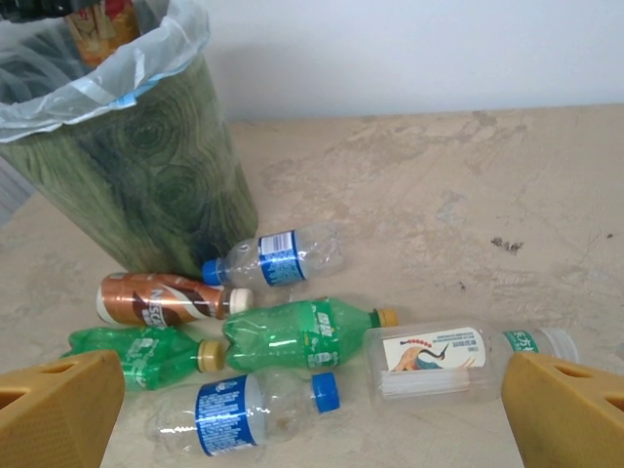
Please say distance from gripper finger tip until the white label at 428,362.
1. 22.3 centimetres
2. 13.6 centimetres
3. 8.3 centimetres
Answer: 1
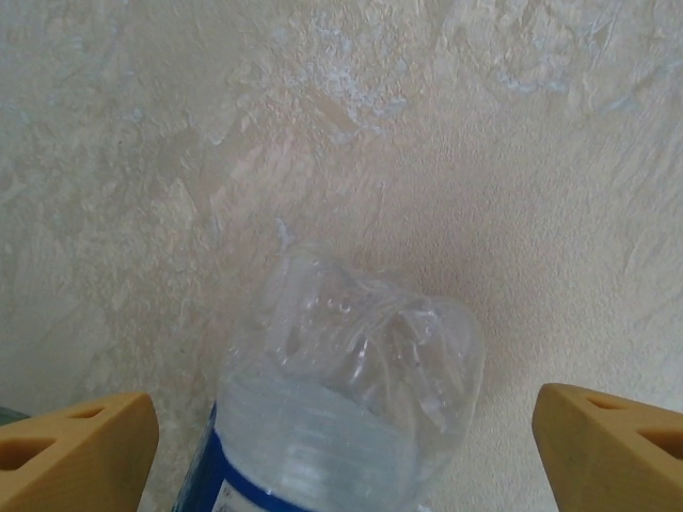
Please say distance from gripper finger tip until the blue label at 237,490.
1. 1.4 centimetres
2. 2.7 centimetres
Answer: 2
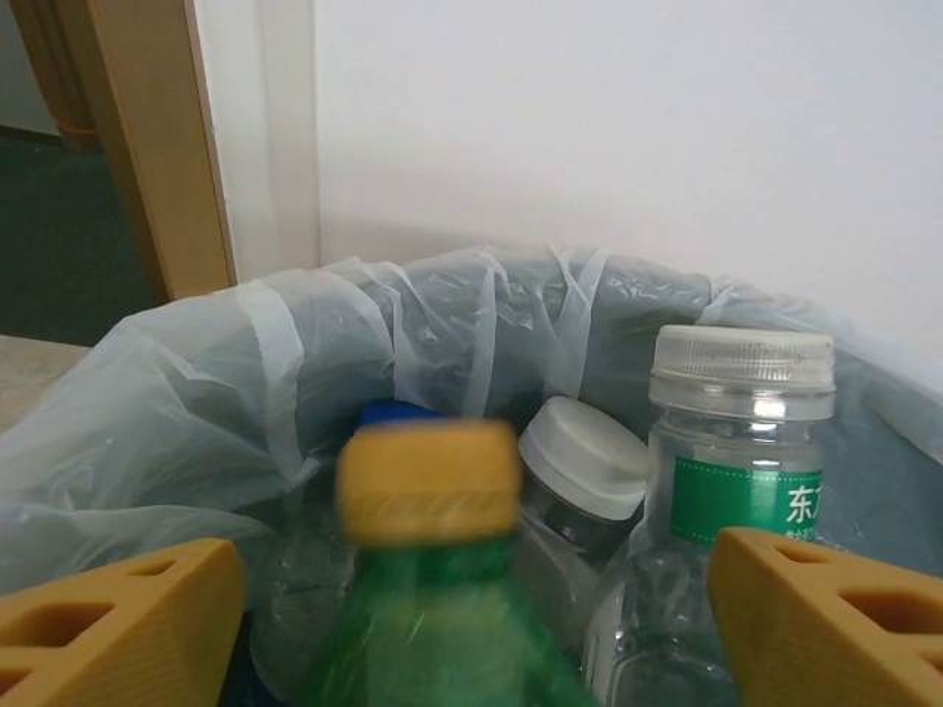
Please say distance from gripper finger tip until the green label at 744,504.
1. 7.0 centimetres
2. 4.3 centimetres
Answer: 1
